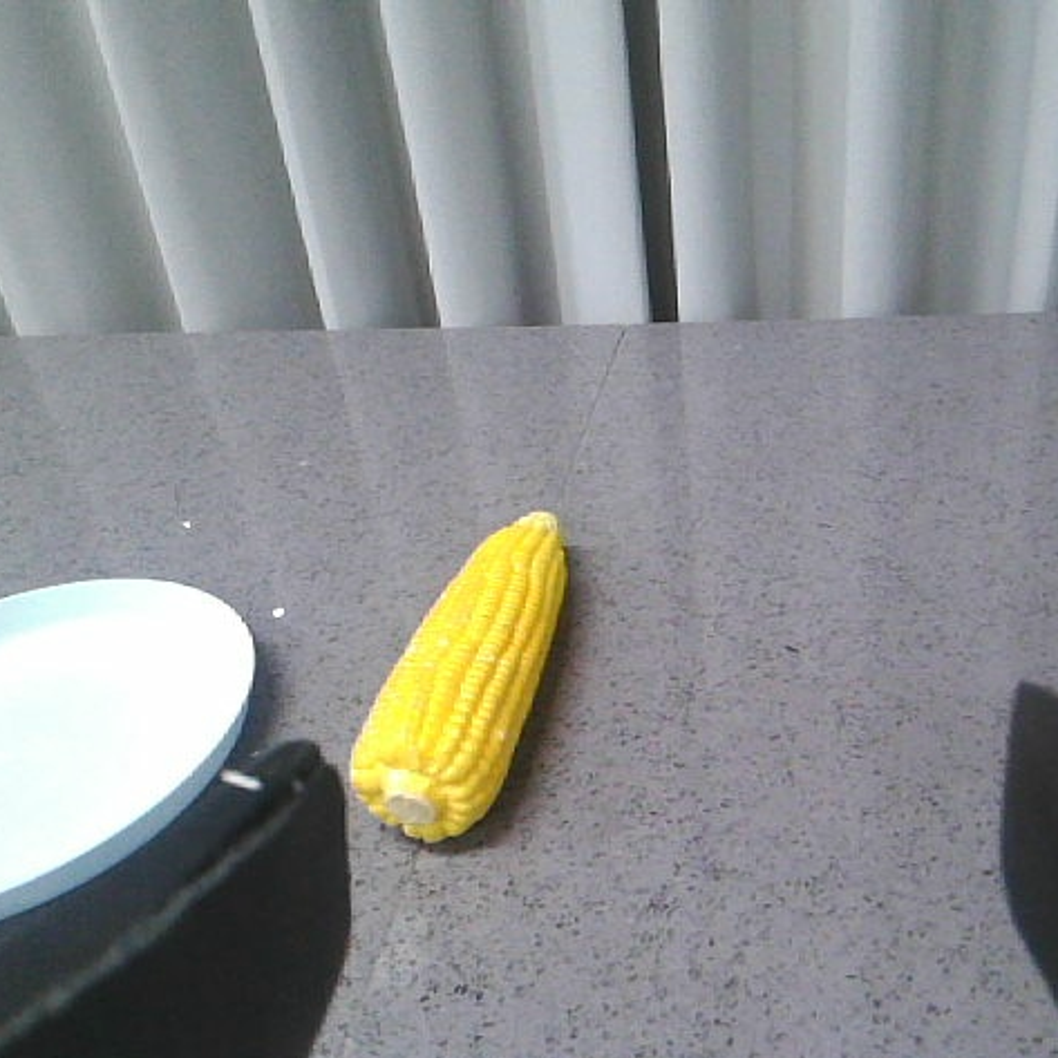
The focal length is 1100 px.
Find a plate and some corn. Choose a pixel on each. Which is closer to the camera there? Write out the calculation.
Plate: at (97, 692), depth ≈ 45.4 cm
Corn: at (435, 743), depth ≈ 35.9 cm
Compare the depths: 35.9 < 45.4
Answer: corn
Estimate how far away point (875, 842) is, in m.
0.36
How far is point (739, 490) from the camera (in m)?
0.56
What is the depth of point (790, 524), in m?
0.53
